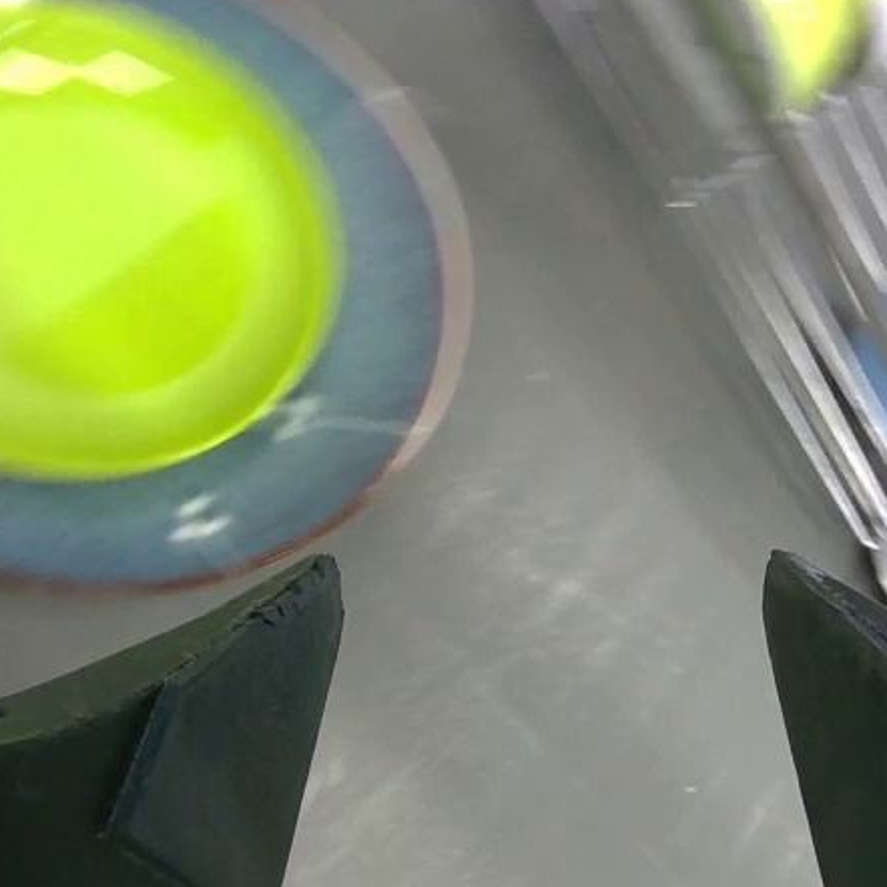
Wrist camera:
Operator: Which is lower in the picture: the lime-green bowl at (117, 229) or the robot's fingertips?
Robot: the robot's fingertips
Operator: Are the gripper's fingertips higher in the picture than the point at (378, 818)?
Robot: yes
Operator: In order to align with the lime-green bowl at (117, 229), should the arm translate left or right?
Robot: left
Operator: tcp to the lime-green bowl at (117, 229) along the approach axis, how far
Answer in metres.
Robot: about 0.143 m
